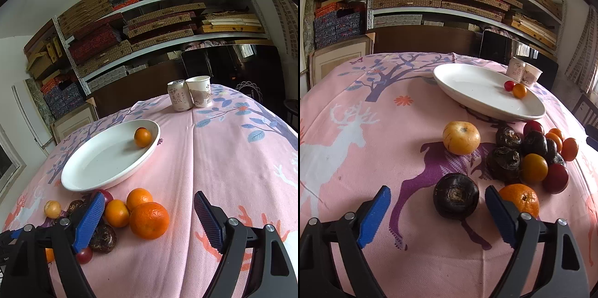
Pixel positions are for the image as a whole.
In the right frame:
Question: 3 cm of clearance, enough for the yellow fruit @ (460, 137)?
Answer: no

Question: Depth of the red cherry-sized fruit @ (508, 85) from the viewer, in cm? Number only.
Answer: 30.1

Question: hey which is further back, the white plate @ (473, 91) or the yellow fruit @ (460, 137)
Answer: white plate

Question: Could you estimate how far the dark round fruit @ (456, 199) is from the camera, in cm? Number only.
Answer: 11.1

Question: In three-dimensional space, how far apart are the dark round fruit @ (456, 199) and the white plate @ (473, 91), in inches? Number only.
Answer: 9.4

